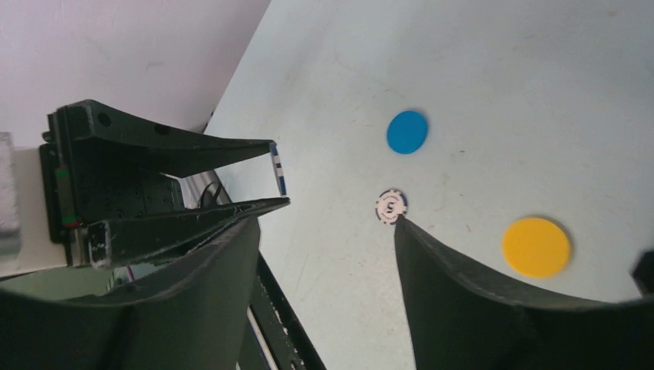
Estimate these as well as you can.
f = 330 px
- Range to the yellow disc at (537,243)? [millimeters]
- about 275mm
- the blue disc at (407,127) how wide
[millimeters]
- about 49mm
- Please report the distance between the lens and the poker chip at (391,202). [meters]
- about 0.376m
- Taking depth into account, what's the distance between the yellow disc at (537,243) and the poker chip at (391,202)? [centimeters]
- about 14.7cm
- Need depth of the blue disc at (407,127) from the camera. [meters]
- about 0.377m
